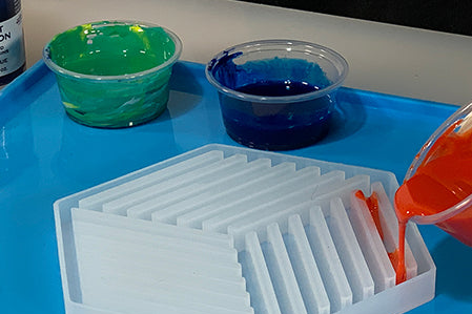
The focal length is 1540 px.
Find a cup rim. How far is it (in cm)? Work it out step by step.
Pixel: (289, 44)
Opposite edges: (205, 71), (349, 67)
Span in pixels = sqrt((349 - 205)^2 + (71 - 67)^2) = 144 px
True span ≈ 7.5 cm
Distance = focal length * true span / span in pixels = 1540 * 7.5 / 144 = 80.2 cm
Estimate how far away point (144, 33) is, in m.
0.81
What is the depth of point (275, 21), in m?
0.89
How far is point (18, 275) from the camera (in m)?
0.68
